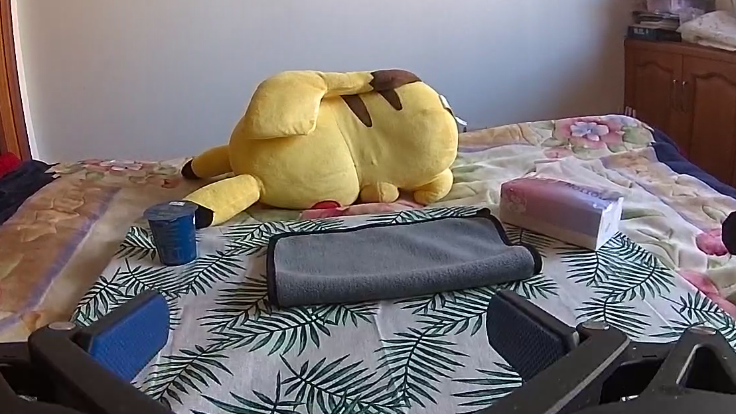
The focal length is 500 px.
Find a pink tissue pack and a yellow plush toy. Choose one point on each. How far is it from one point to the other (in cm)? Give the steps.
Pink tissue pack: pixel (583, 216), depth ~ 53.6 cm
Yellow plush toy: pixel (313, 138), depth ~ 74.8 cm
Offset across the image ~ 34.5 cm
Depth offset = 74.8 - 53.6 = 21.2 cm
Distance = sqrt(offset across the image**2 + depth offset**2) = sqrt(34.5**2 + 21.2**2) = 40.5 cm
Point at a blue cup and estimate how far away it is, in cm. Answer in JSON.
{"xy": [169, 222], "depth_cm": 54.7}
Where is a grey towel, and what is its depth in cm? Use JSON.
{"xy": [376, 261], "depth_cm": 53.8}
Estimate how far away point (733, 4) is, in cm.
125.4
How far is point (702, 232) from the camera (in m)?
0.58
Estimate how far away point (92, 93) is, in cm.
169.8
